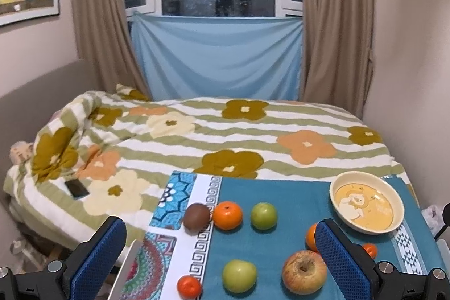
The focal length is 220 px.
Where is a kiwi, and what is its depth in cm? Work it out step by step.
Location: (197, 217)
Opposite edges: (184, 214), (209, 224)
Size in pixels = sqrt((209 - 184)**2 + (224 - 214)**2) = 27 px
Real size ~ 5.0 cm
Distance = focal length * real size / size in pixels = 220 * 5.0 / 27 = 40.7 cm
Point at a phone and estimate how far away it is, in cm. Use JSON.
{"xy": [76, 188], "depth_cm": 77.3}
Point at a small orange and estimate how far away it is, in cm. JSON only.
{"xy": [189, 287], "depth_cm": 29.0}
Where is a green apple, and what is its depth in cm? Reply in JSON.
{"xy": [264, 216], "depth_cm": 39.7}
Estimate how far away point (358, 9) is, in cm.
110.2
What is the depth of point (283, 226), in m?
0.419
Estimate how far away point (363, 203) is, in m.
0.443
